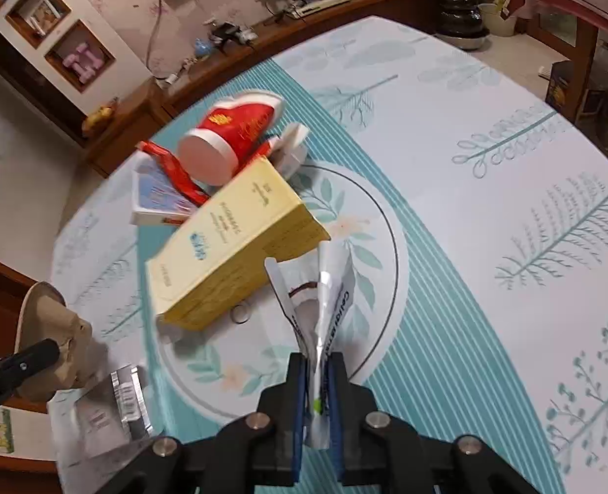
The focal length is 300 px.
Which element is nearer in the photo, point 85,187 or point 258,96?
point 258,96

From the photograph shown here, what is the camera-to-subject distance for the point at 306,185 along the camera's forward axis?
0.728 ft

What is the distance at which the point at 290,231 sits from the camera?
0.17 meters

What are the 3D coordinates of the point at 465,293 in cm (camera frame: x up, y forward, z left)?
(-2.4, 14.7, -8.9)

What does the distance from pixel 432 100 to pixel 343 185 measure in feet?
0.39

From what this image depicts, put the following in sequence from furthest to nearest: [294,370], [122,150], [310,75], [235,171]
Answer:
[122,150] > [310,75] > [235,171] > [294,370]

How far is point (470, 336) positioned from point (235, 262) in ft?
0.45

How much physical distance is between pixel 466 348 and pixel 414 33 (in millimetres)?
365

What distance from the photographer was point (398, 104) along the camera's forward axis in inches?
9.14

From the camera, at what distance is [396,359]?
5.70 inches

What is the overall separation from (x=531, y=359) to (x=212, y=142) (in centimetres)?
24.0

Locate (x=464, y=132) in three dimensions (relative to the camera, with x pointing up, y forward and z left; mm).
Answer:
(92, 196, -121)

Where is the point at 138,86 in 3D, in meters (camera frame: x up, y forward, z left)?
(0.926, 1.332, 0.922)

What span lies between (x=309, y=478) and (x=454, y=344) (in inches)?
4.25

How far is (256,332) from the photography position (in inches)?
7.13

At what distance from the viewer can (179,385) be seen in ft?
0.60

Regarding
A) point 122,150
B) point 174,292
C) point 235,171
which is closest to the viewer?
point 174,292

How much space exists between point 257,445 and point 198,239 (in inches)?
5.52

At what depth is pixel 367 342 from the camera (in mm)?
155

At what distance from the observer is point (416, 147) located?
20.4 cm

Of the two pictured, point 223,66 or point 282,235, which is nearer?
point 282,235

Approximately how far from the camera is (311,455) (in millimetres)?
135
